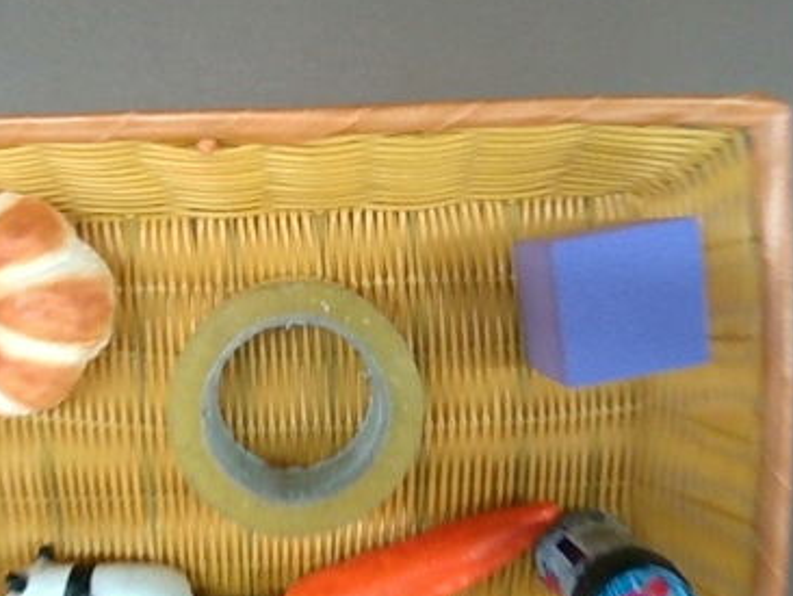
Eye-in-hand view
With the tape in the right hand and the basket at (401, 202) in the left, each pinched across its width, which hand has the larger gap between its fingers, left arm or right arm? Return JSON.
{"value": "left arm"}

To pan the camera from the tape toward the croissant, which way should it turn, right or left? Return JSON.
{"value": "left"}

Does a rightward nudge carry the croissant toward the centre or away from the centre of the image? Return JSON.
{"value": "toward the centre"}

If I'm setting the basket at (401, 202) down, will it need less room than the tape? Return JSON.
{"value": "no"}

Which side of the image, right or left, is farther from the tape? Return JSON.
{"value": "right"}

